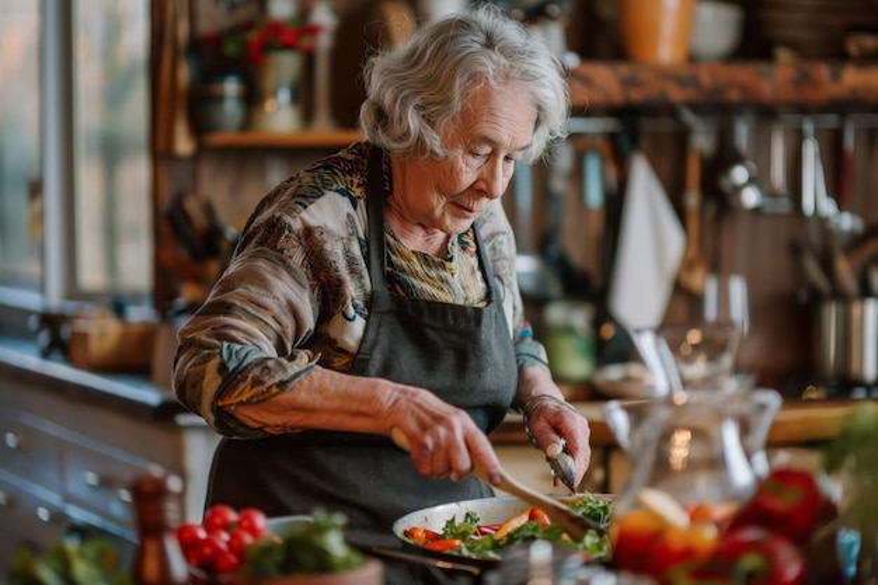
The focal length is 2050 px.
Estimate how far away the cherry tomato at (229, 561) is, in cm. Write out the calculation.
Edge pixels: (214, 562), (240, 562)
Physical span ~ 2.8 cm
Span in pixels = 240 - 214 = 26 px
Distance = focal length * physical span / span in pixels = 2050 * 2.8 / 26 = 220.8 cm
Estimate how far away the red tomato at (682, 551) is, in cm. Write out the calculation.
Edge pixels: (646, 561), (718, 531)
Physical span ~ 7.4 cm
Span in pixels = sqrt((718 - 646)**2 + (561 - 531)**2) = 78 px
Distance = focal length * physical span / span in pixels = 2050 * 7.4 / 78 = 194.5 cm
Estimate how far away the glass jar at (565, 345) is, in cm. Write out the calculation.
Edge pixels: (568, 300), (569, 382)
Physical span ~ 16.3 cm
Span in pixels = sqrt((569 - 568)**2 + (382 - 300)**2) = 82 px
Distance = focal length * physical span / span in pixels = 2050 * 16.3 / 82 = 407.5 cm
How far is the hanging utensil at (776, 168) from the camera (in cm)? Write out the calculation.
Edge pixels: (777, 122), (776, 213)
Physical span ~ 19.1 cm
Span in pixels = sqrt((777 - 776)**2 + (213 - 122)**2) = 91 px
Distance = focal length * physical span / span in pixels = 2050 * 19.1 / 91 = 430.3 cm
